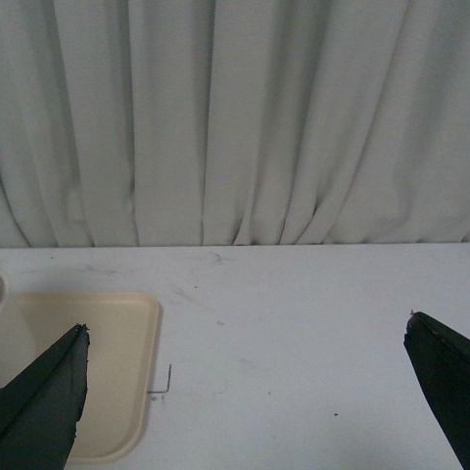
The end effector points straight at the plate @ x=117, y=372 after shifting 9.5 cm left and 25.7 cm down.
